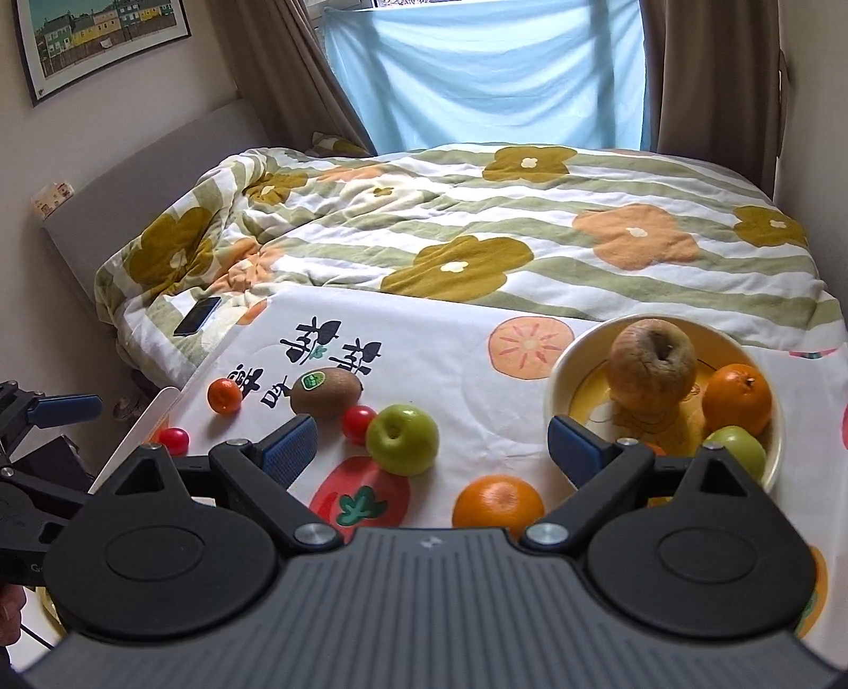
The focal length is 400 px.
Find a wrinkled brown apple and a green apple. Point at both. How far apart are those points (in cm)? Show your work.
Wrinkled brown apple: pixel (652, 364), depth: about 23.6 cm
Green apple: pixel (402, 439), depth: about 26.0 cm
Difference across the image: about 17.6 cm
Depth difference = 26.0 - 23.6 = 2.4 cm
Total distance = sqrt(difference across the image^2 + depth difference^2) = sqrt(17.6^2 + 2.4^2) = 17.8 cm
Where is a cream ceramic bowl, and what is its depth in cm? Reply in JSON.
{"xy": [716, 350], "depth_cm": 27.4}
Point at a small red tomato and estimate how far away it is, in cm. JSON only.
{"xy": [358, 417], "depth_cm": 30.4}
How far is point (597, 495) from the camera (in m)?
0.07
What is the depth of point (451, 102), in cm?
142.0
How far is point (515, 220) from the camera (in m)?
0.85
